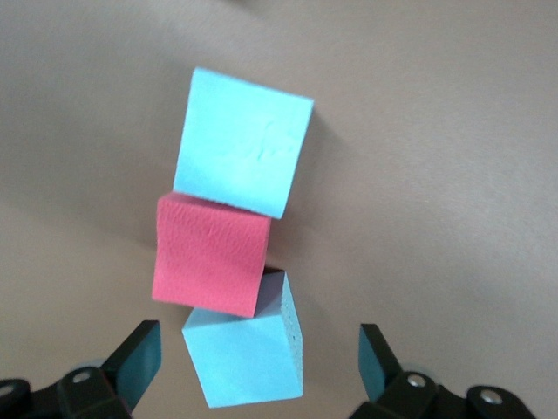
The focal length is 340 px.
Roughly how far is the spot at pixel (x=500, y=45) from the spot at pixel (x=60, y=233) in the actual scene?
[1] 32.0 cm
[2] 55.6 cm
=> 1
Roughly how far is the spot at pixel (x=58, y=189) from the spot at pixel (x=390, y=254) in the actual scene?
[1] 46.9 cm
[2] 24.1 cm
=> 2
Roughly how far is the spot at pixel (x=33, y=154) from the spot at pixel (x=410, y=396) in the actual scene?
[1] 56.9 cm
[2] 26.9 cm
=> 2
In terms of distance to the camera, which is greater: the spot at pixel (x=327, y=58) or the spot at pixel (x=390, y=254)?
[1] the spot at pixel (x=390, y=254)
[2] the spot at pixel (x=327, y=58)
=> 1
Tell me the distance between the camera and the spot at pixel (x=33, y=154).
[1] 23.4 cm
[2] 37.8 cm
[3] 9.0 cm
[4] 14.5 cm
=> 1
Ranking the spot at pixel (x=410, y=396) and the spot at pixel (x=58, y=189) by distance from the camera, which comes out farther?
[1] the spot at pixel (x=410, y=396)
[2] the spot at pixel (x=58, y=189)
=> 2
